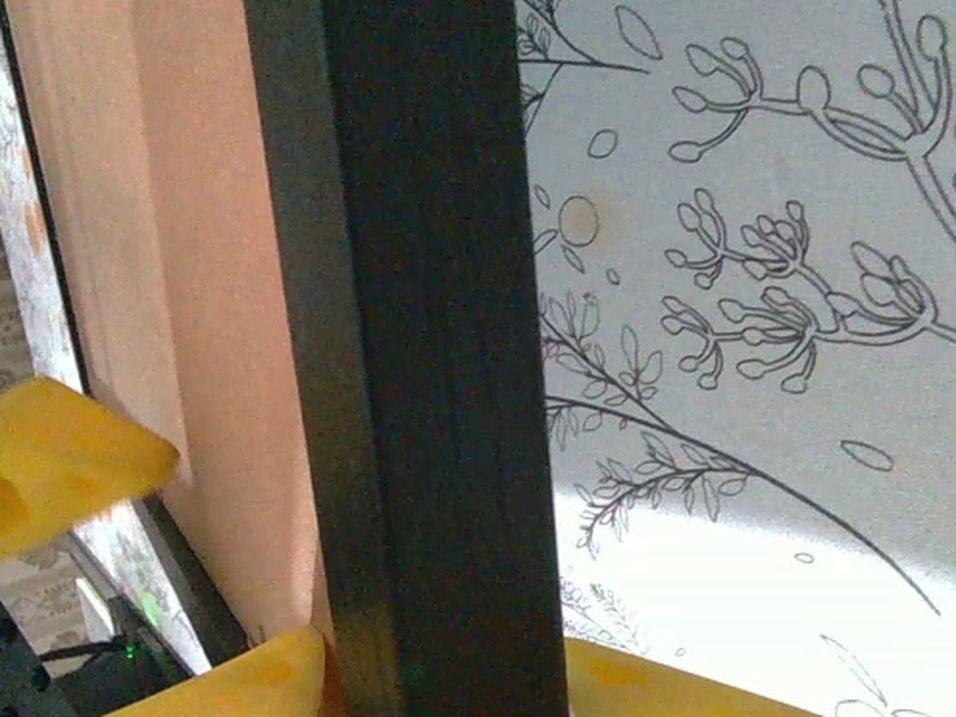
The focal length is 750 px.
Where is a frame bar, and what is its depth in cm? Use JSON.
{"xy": [379, 22], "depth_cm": 4.6}
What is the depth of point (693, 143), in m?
0.109
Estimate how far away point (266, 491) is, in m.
0.105
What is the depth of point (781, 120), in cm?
9.8
